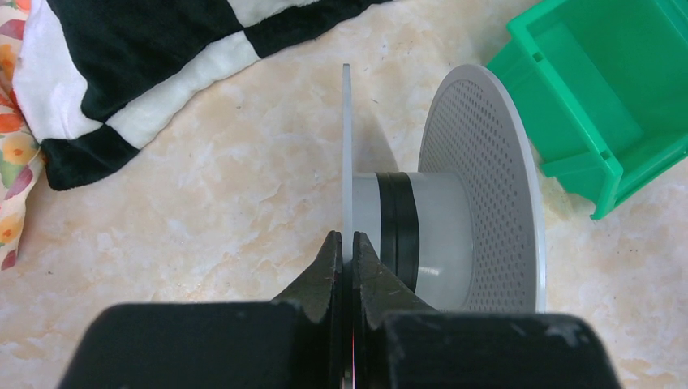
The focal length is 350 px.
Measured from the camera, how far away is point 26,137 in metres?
0.29

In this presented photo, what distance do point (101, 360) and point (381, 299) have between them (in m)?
0.06

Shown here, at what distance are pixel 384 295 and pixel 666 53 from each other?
35.0 centimetres

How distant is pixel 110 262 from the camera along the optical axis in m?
0.31

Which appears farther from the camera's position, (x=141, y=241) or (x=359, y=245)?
(x=141, y=241)

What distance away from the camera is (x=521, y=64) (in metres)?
0.28

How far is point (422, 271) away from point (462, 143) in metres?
0.07

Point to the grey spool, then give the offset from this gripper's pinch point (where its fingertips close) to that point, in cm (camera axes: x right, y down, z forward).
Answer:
(479, 195), offset (6.2, -1.9, 1.8)

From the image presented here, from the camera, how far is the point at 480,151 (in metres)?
0.17

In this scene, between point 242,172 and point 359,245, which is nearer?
point 359,245

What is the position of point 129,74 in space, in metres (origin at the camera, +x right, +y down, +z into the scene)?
(-0.165, -0.090, 0.260)

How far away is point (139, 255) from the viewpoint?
12.44 inches

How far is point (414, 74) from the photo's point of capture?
1.117 feet

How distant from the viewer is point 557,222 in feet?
1.09

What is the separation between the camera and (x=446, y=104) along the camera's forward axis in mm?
204

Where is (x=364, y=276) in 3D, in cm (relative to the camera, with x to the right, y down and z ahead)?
(0.4, 2.3, 9.9)

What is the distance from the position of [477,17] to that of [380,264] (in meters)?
0.33

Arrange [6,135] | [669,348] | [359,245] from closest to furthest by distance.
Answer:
[359,245]
[6,135]
[669,348]
